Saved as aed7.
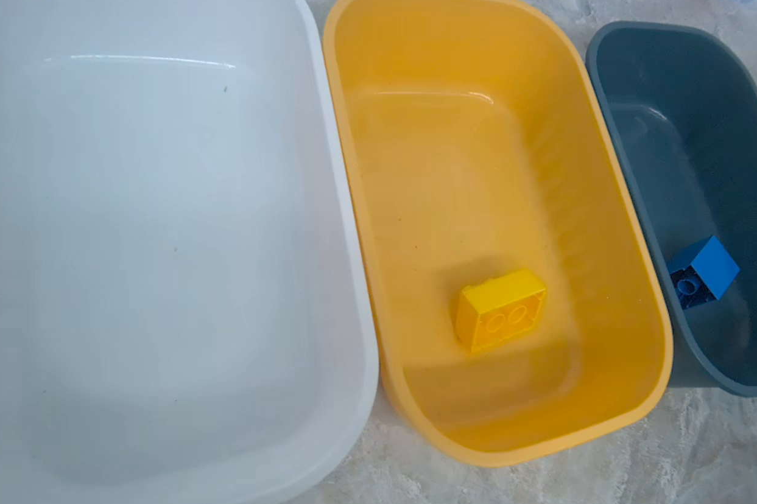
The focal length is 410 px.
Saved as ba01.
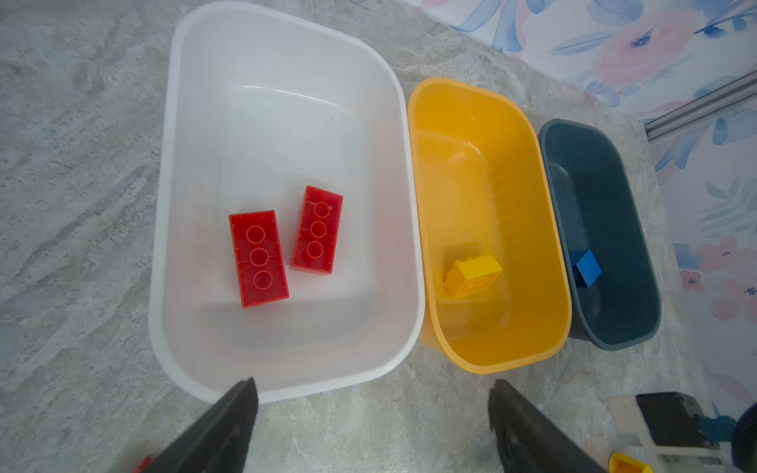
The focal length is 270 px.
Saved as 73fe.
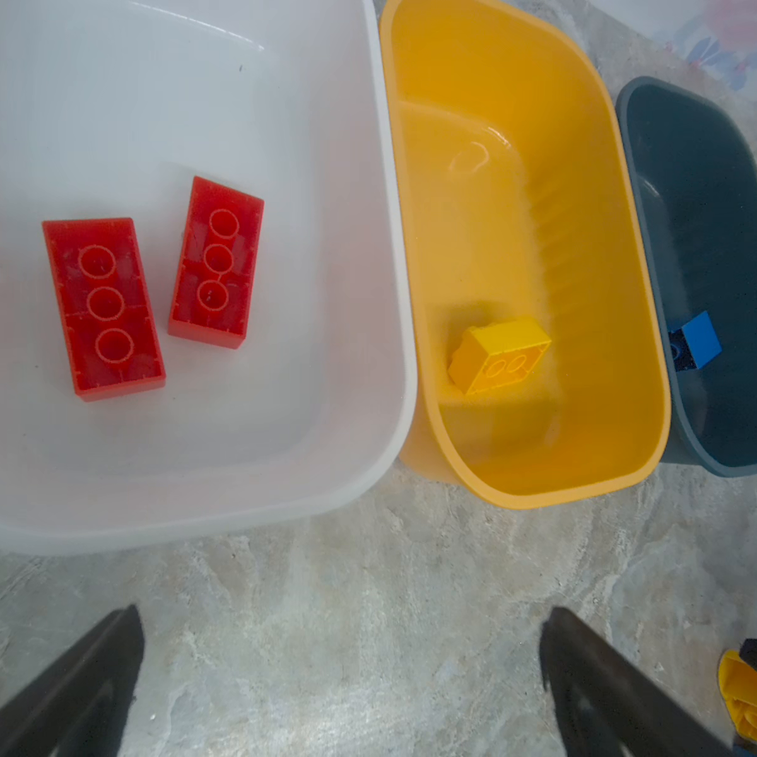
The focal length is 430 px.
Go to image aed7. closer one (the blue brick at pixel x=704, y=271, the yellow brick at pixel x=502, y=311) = yellow brick
